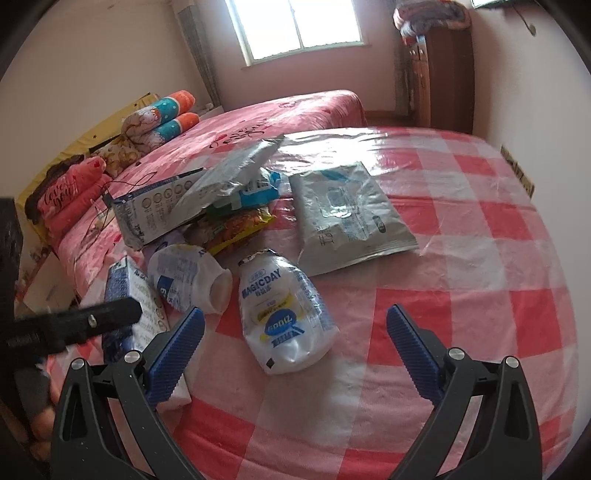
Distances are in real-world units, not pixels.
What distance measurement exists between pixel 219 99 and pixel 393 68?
2144 mm

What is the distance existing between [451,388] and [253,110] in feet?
5.339

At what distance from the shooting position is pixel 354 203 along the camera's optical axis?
195 millimetres

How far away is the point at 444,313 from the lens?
0.408ft

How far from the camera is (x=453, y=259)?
0.148 m

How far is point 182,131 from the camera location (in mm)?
1633

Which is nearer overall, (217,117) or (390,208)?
(390,208)

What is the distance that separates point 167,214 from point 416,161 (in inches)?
11.94

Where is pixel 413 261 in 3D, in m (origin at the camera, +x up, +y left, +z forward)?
(-0.013, -0.088, 0.158)

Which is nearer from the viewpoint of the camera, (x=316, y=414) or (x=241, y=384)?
(x=316, y=414)

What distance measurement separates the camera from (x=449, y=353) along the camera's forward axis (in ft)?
0.204

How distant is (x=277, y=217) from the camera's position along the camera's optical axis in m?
0.231

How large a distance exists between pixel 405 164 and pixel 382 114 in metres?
2.289

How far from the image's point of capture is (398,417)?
90 mm

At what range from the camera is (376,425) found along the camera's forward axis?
9.1cm

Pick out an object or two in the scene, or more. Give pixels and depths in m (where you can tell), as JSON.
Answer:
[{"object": "snack wrapper", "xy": [236, 228], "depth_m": 0.183}, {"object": "silver pouch", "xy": [236, 165], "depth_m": 0.190}, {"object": "flat grey foil wet-wipe pack", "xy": [351, 213], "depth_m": 0.186}, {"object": "navy carton", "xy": [125, 292]}, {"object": "grey-white carton", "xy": [156, 213], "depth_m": 0.205}]

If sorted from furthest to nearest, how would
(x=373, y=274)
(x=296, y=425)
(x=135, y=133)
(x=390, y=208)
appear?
(x=135, y=133), (x=390, y=208), (x=373, y=274), (x=296, y=425)

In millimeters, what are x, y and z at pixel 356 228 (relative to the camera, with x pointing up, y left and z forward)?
(13, -46, 175)
